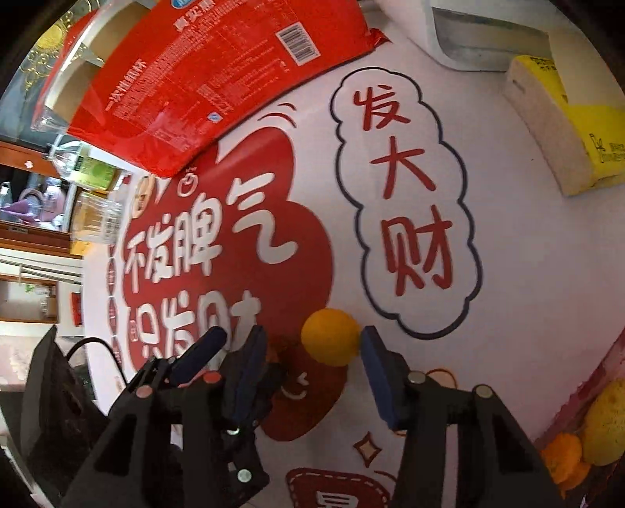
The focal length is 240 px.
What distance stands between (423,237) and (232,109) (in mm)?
194

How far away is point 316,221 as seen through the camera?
0.161 m

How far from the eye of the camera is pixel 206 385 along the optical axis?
73 mm

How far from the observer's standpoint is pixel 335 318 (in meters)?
0.125

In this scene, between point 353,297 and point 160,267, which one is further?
point 160,267

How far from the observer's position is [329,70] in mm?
168

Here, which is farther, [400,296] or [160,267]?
[160,267]

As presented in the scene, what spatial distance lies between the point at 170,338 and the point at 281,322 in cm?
14.6

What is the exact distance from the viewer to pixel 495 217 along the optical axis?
11.4 cm

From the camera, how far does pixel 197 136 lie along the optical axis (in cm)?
18.9

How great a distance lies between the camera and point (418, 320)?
129mm

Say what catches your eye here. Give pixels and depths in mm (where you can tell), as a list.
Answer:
- yellow tissue pack (566, 129)
- small orange fruit (330, 336): 121 mm

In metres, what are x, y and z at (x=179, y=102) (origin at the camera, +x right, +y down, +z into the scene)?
(-0.115, -0.143, 0.144)

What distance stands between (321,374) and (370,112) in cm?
19.5

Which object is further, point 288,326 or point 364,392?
point 288,326

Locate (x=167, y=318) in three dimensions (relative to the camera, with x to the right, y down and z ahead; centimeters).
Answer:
(-15.7, 5.3, 21.9)

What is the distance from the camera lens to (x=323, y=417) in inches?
5.75

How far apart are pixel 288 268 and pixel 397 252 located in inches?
2.92
